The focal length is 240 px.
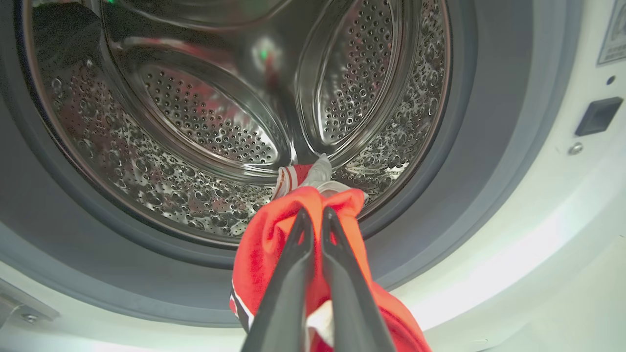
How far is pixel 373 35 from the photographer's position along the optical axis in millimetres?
362

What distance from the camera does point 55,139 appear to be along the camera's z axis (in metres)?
0.152

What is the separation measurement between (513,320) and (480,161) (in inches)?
11.25

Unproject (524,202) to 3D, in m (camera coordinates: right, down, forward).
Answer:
(0.142, 0.020, 0.156)

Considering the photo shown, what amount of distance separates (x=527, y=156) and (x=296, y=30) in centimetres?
34.4

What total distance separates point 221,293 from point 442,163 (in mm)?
202

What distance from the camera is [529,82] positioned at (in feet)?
0.325

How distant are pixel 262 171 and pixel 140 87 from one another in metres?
0.243

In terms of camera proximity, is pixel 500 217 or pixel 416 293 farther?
pixel 416 293

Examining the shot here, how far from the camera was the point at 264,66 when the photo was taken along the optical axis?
1.290 feet

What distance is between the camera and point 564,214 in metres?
0.162

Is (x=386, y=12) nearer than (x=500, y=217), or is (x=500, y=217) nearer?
(x=500, y=217)

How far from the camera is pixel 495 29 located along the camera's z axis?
0.100m

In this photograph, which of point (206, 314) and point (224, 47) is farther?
point (224, 47)

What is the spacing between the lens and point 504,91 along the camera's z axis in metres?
0.112

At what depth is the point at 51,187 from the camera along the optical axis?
13.8cm

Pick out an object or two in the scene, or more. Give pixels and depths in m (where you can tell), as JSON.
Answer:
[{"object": "drum", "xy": [205, 127], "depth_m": 0.431}, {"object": "red garment", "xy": [266, 244]}, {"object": "grey gasket", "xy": [439, 205], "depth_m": 0.169}]

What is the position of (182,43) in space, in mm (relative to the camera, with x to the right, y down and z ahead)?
(-203, -200, 361)
